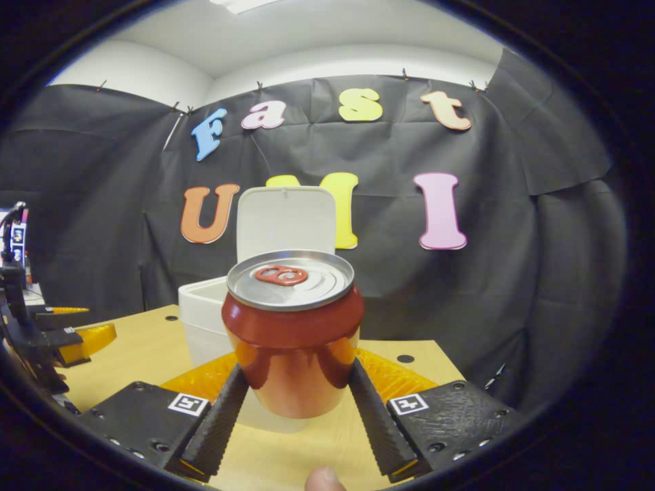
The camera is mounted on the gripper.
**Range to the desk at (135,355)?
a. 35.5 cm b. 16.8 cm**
a. 35.5 cm

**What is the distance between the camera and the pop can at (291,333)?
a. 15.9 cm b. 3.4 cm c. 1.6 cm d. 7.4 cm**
d. 7.4 cm

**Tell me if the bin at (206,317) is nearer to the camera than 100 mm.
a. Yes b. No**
b. No

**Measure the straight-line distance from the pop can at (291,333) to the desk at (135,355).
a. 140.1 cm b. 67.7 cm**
b. 67.7 cm

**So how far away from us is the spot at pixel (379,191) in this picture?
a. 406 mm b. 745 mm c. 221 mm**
b. 745 mm

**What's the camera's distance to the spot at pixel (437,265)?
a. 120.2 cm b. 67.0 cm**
b. 67.0 cm

